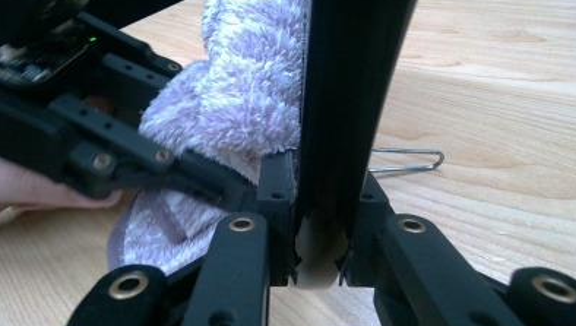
Tell me the depth offset from the point at x=388, y=252 to the point at x=184, y=179. (Unit: millimetres) Spell it out. sixty-one millimetres
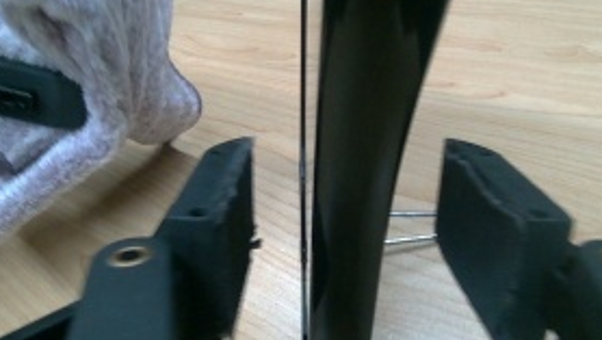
Tell me the depth offset from the point at x=193, y=213 to the point at x=217, y=57. (Unit: millimetres) Spell it out. three hundred thirty millimetres
